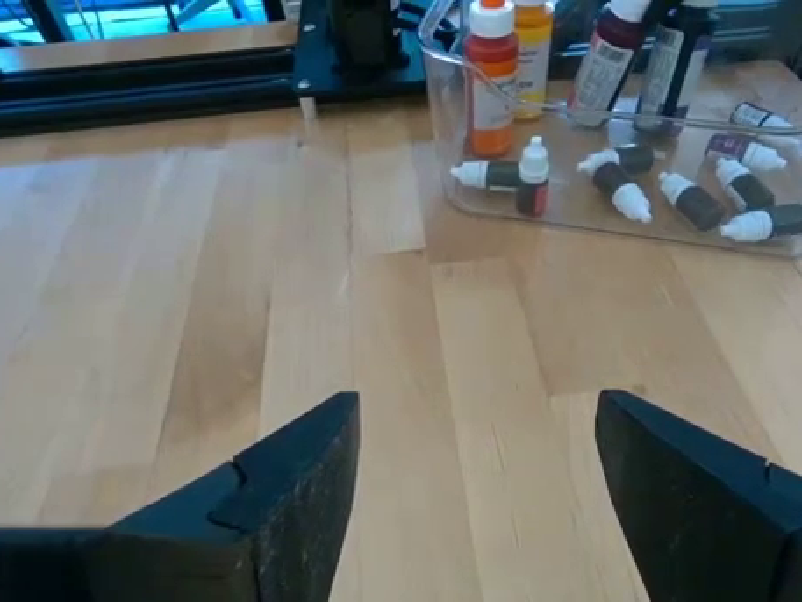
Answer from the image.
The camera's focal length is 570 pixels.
Straight-line range from the fingertips to the tray at column 673, row 190: twenty-six centimetres.
